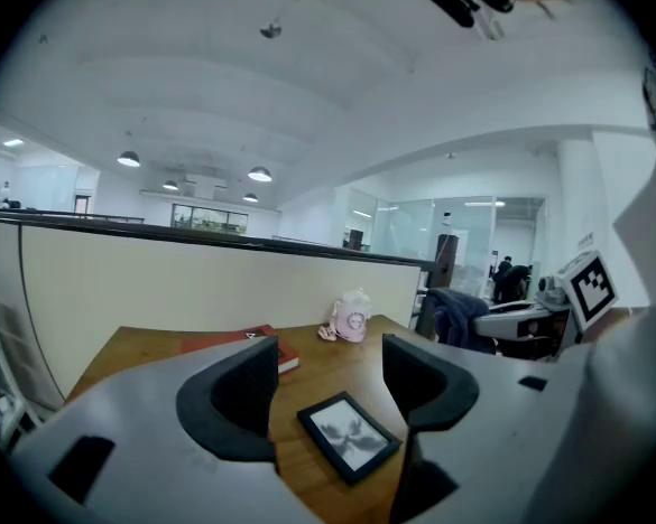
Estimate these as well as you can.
Using depth, how far is the surface at 340,197 from the surface at 336,124?
From the surface at 340,197 to the surface at 336,124 it is 1.55 metres.
Using depth, how far is the surface at 238,199 from the surface at 268,196?
From the surface at 238,199 to the surface at 268,196 it is 1.04 metres.
Using depth, how far is the surface at 234,211 from the surface at 181,265?
From the surface at 234,211 to the surface at 181,265 it is 5.69 metres.
The surface at 340,197 and the surface at 238,199: how much farther off is the second one?
From the camera, the surface at 238,199 is more distant than the surface at 340,197 by 1.65 metres.
How far from the camera would you say the surface at 336,124 is?
The surface at 336,124 appears at a camera distance of 2.84 metres.
Out of the surface at 181,265 and the surface at 268,196, which one is the farther away?
In terms of distance to the camera, between the surface at 181,265 and the surface at 268,196 the larger belongs to the surface at 268,196.
Does the surface at 468,215 or the surface at 234,211 sit farther from the camera?
Between the surface at 468,215 and the surface at 234,211, the one lying at greater depth is the surface at 234,211.
